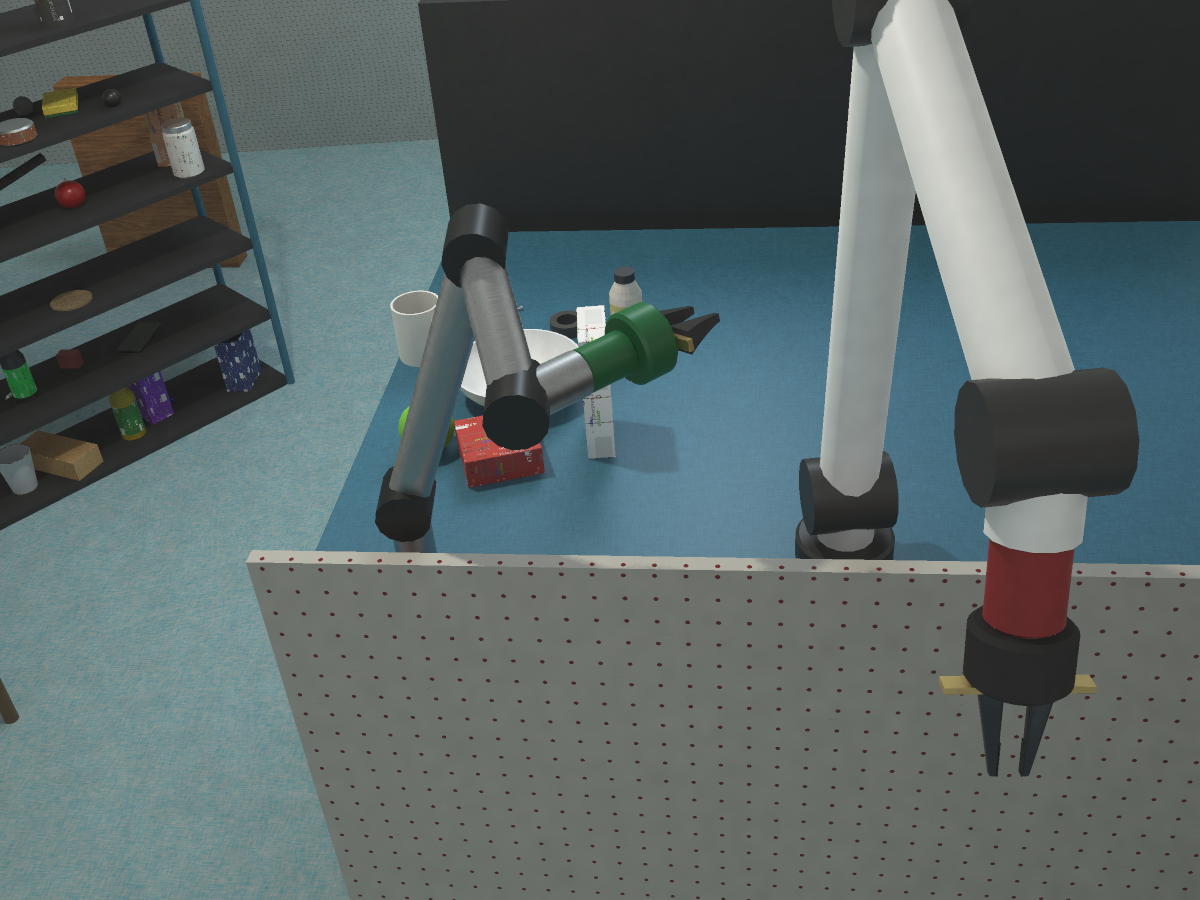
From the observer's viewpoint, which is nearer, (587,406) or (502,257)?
(502,257)

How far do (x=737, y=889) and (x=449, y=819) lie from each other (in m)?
0.377

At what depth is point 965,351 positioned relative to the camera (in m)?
0.876

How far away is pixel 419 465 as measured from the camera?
1.316 meters

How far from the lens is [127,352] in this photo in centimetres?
321.3

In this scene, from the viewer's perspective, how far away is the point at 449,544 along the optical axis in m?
1.521

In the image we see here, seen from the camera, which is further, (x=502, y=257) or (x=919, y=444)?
(x=919, y=444)

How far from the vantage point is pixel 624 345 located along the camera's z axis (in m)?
1.169

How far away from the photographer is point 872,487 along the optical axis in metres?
1.360

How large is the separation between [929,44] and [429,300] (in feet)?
3.450

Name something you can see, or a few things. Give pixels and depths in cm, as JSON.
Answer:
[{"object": "box", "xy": [491, 457], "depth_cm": 159.1}, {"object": "mug", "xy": [413, 323], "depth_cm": 181.5}]

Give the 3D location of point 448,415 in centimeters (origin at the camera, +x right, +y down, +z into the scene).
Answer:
(-15.5, -3.5, 128.8)

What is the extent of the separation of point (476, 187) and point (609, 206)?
0.235 meters

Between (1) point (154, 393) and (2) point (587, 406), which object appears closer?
(2) point (587, 406)

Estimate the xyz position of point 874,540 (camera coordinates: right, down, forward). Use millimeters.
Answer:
(310, 102, 1421)

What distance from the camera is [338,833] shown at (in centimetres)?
161.6

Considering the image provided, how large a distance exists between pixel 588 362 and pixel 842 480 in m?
0.353

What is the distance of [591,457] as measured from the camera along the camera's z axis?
164.2cm
